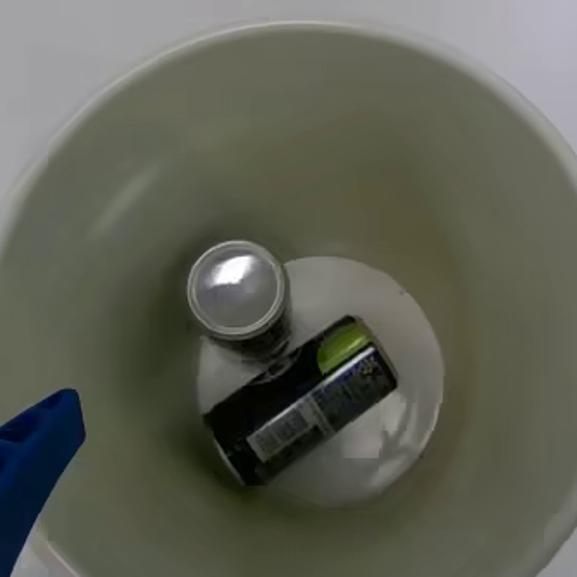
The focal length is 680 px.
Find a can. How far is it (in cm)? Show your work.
Pixel: (338, 376)
Edges: (222, 456), (379, 347)
Size in pixels = √((379 − 222)² + (456 − 347)²) = 191 px
Real size ≈ 10.4 cm
Distance from the camera = focal length × real size / size in pixels = 680 × 10.4 / 191 = 37.0 cm
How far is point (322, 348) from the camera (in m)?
0.382
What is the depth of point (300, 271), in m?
0.444
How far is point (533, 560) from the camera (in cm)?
18.9
